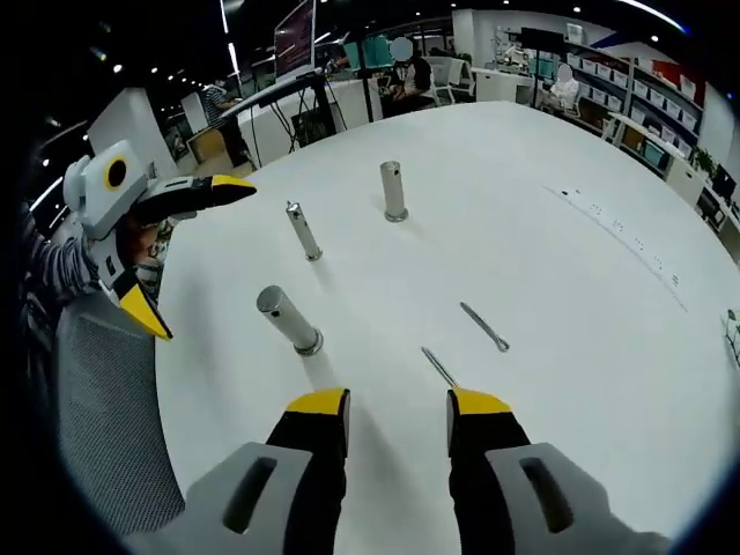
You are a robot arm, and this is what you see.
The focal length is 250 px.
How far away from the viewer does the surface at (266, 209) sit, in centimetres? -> about 32.8 centimetres
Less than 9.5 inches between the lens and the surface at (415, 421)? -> yes
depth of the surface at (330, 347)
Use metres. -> about 0.183 metres
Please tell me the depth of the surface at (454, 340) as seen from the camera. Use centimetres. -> about 17.4 centimetres
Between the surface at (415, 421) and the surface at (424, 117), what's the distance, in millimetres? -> about 651 millimetres
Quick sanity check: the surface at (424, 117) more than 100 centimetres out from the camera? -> no
